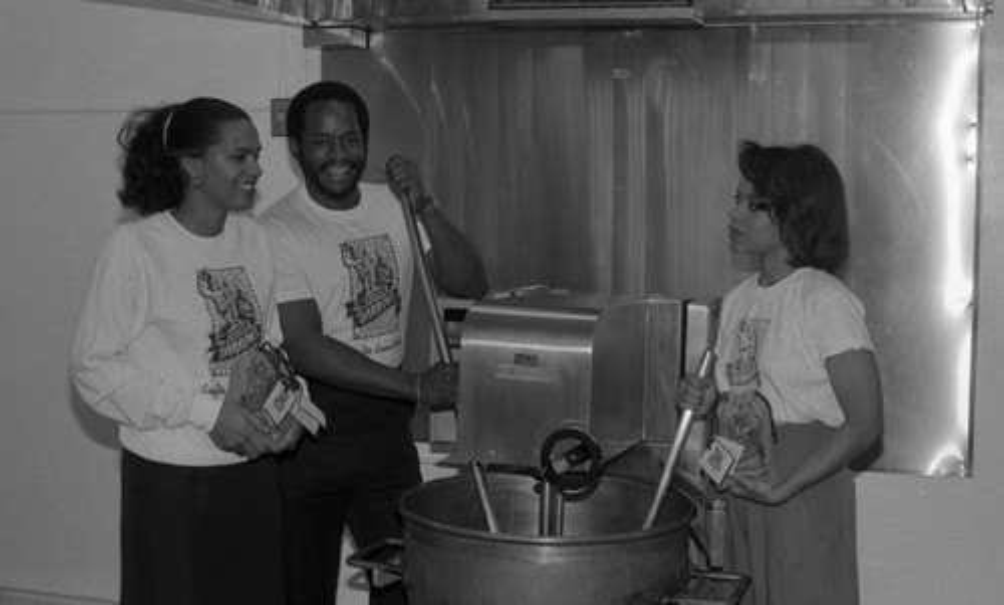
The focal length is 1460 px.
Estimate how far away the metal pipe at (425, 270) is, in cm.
295.3
